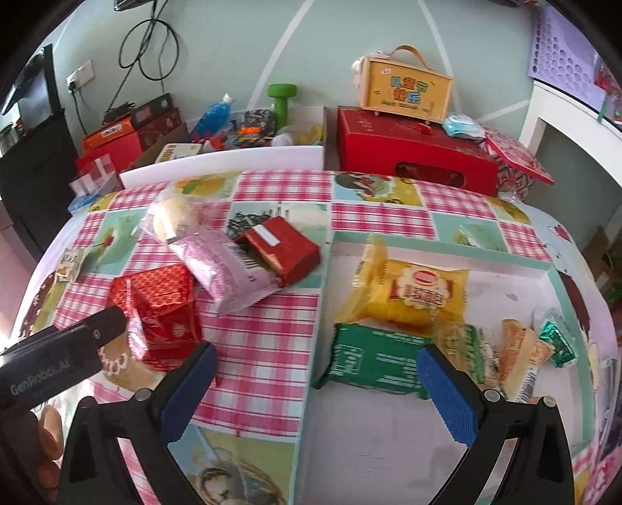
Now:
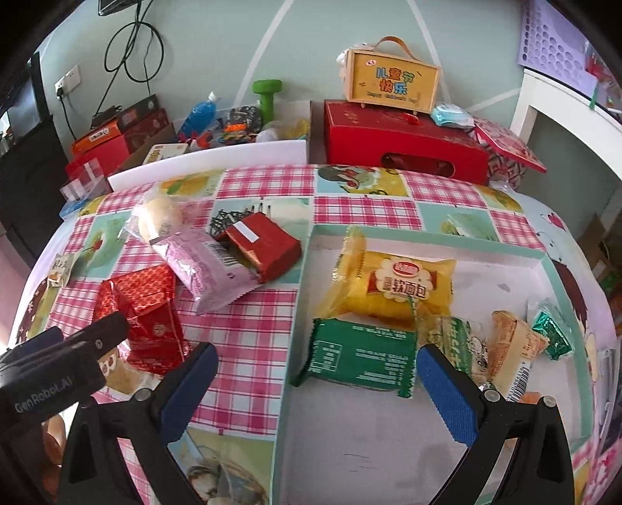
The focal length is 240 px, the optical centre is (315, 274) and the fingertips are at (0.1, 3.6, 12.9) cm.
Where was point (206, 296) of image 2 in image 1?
[227, 298]
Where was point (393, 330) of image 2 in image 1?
[411, 335]
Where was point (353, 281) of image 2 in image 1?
[374, 287]
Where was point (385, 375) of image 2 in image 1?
[403, 378]
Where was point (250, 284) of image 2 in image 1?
[270, 287]
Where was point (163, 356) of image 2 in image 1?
[182, 356]
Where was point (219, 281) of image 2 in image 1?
[240, 283]
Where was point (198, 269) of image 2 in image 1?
[219, 270]
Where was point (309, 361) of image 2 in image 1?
[330, 364]
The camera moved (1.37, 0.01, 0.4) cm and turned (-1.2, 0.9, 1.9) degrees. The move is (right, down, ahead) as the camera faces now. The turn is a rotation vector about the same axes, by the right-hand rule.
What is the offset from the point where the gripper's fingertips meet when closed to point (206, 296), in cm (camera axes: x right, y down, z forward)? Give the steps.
Same point in image 1: (227, 298)
Lens distortion: too large to triangulate
Estimated depth ≈ 16.6 cm
Right of the camera ≈ -8.1 cm
Down from the camera ≈ 1.7 cm
From the fingertips = (right, down, depth) − fingertips = (-8.1, 1.7, 16.6) − (0.1, 3.6, 12.9) = (-8.2, -1.9, 3.7) cm
Between the fingers? no
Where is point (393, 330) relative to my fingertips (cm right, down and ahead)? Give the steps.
Same point in image 1: (411, 335)
Lens distortion: too large to triangulate
Estimated depth ≈ 15.1 cm
Right of the camera ≈ 5.2 cm
Down from the camera ≈ 3.8 cm
From the fingertips = (right, down, depth) − fingertips = (5.2, 3.8, 15.1) − (0.1, 3.6, 12.9) = (5.1, 0.2, 2.2) cm
Between the fingers? no
